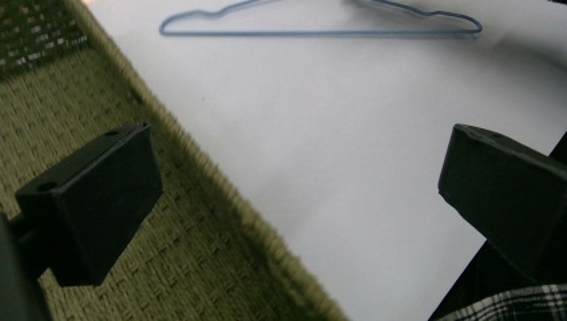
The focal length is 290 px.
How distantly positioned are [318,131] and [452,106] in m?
0.149

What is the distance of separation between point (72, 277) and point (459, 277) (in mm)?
241

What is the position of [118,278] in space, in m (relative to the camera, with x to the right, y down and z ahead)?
(-0.114, 0.082, 0.199)

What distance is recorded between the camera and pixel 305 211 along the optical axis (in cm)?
23.1

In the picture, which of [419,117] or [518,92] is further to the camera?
[518,92]

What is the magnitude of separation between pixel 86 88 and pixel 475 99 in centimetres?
40.5

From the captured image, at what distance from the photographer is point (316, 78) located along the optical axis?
1.029 ft

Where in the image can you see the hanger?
(321, 32)

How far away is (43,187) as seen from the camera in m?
0.056

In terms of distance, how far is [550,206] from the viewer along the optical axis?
0.060m

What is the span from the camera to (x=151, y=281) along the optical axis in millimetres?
199

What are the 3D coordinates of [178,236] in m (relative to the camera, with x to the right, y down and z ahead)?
(-0.079, 0.056, 0.217)

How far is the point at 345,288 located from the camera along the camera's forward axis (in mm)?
202

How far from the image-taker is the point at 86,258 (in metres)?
0.060

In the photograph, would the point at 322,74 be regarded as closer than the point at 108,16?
Yes

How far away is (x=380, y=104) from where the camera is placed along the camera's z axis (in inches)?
11.68

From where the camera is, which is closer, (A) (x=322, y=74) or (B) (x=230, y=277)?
(B) (x=230, y=277)

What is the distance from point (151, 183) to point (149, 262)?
0.491 feet
